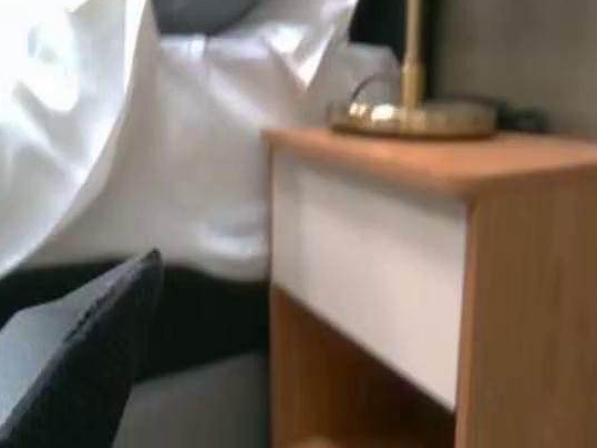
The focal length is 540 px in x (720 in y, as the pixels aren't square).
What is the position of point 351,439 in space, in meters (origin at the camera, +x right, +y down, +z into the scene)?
(0.079, 0.239, 0.787)

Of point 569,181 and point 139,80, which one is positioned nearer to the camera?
point 569,181

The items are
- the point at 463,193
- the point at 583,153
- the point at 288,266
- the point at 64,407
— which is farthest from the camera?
the point at 288,266

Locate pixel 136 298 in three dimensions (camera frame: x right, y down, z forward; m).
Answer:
(-0.031, 0.011, 0.109)

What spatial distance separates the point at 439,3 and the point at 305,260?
1.234ft

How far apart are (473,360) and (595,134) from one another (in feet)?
1.02

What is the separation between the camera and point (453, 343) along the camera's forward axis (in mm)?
428

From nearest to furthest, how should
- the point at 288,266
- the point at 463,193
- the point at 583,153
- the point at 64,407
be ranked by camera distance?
the point at 64,407
the point at 463,193
the point at 583,153
the point at 288,266

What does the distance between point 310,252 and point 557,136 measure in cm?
31.7

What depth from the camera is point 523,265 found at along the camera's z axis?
42.2 centimetres

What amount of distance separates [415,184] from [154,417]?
0.43 metres

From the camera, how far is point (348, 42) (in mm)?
763

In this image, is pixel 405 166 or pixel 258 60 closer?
pixel 405 166

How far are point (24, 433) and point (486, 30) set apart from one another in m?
0.73

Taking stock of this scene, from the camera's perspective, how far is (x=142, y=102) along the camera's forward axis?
0.57 metres

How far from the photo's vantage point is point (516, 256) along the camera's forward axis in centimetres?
41.7

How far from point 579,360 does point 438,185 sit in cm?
20.8

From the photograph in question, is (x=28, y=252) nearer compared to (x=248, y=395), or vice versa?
(x=28, y=252)

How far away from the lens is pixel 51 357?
3.40 inches

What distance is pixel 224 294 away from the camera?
71.9 cm

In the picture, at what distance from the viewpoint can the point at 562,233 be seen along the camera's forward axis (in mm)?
441

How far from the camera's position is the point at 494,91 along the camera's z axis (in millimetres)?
714

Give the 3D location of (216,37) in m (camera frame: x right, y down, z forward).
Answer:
(-0.101, -0.176, 0.698)
